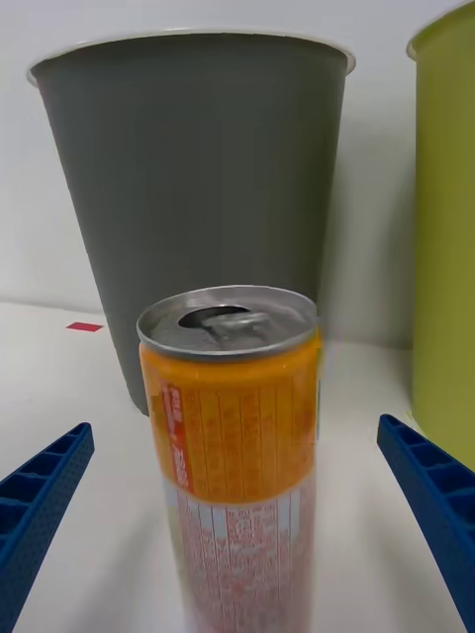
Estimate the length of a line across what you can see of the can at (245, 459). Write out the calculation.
True size ≈ 4.6 cm
Edges: (159, 459), (314, 459)
Size in pixels = 314 − 159 = 155 px
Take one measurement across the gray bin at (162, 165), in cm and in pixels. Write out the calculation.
True size ≈ 16.3 cm
Edges: (83, 239), (333, 161)
Size in pixels = √((333 − 83)² + (239 − 161)²) = 262 px
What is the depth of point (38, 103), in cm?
41.4
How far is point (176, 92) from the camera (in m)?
0.17
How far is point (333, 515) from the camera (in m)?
0.20
